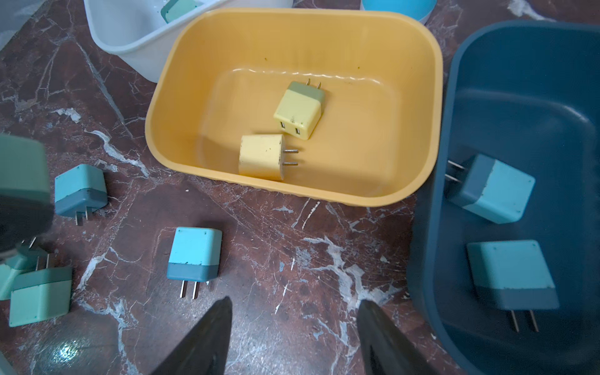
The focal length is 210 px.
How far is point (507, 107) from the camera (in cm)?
21.1
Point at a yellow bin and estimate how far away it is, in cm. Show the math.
Location: (156, 130)
Endpoints: (155, 88), (441, 116)
Apparent size = √((441 − 155)² + (116 − 88)²) = 287 px
Physical size ≈ 24.5 cm
Depth = focal length × physical size ÷ apparent size = 210 × 24.5 ÷ 287 = 17.9 cm
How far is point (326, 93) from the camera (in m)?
0.243
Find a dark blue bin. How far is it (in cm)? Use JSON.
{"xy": [432, 227], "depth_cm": 13.8}
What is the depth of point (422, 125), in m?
0.170
